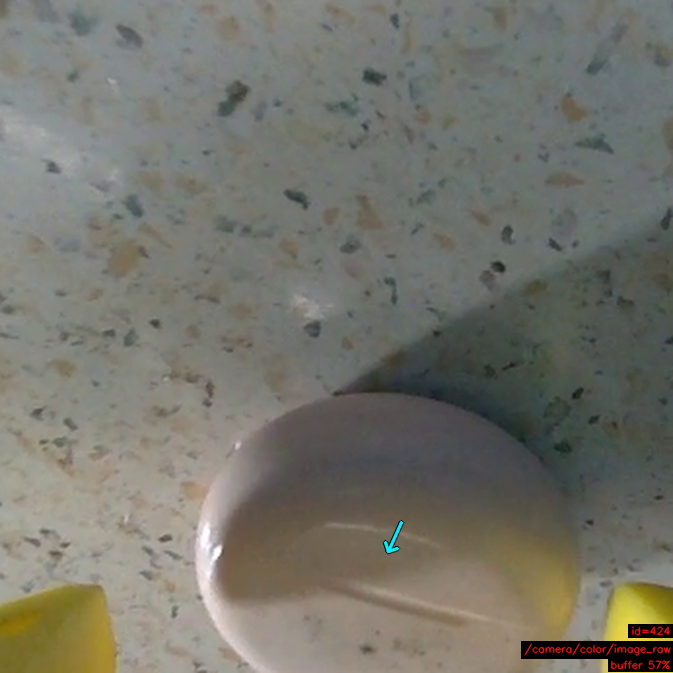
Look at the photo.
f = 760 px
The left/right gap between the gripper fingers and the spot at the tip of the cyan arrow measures 0.003 meters to the right.
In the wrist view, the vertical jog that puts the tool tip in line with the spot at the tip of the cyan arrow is 0.013 meters up.
